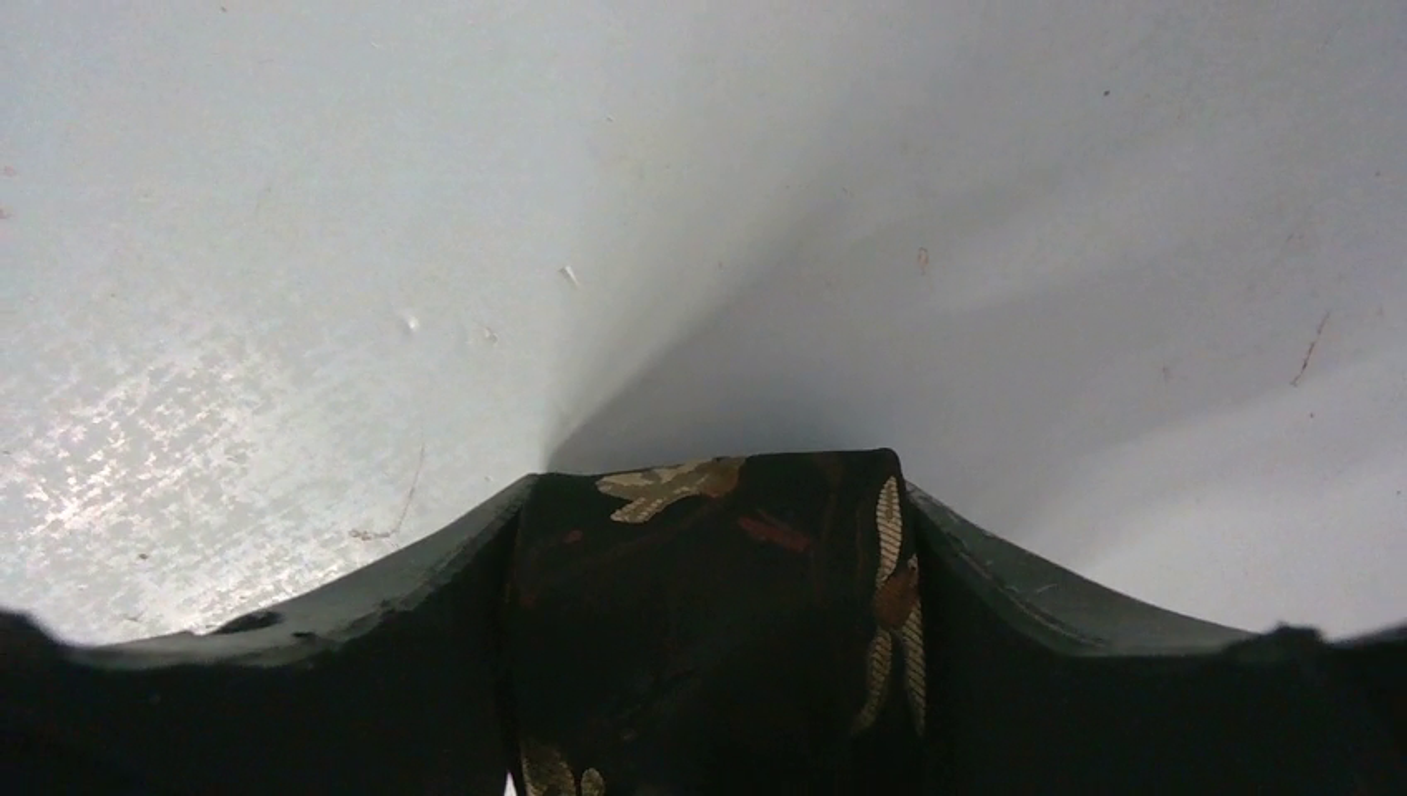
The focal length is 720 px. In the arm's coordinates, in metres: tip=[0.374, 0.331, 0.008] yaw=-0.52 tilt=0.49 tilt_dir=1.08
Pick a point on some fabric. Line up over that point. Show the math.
Fabric: pixel (715, 612)
Going straight down, the gripper lands at: (706, 484)
Gap right in the picture ≈ 0.003 m
Gap up in the picture ≈ 0.007 m, after correcting for the viewing angle (in raw pixels, the point is below the landing spot)
Picture right, in the arm's axes = (cos(yaw), sin(yaw)) = (cos(-0.52), sin(-0.52)) = (0.868, -0.497)
Picture up, in the arm's axes = (-sin(yaw), cos(yaw)) = (0.497, 0.868)
Move = gap right × picture right + gap up × picture up = 0.003 × (0.868, -0.497) + 0.007 × (0.497, 0.868) = (0.006, 0.005) m
New position = tip + move = (0.374, 0.331) + (0.006, 0.005) = (0.380, 0.336) m
Length of the move = √(0.006² + 0.005²) = 0.008 m
Lined up before the move (within 0.02 m)? 0.008 < 0.02, so yes
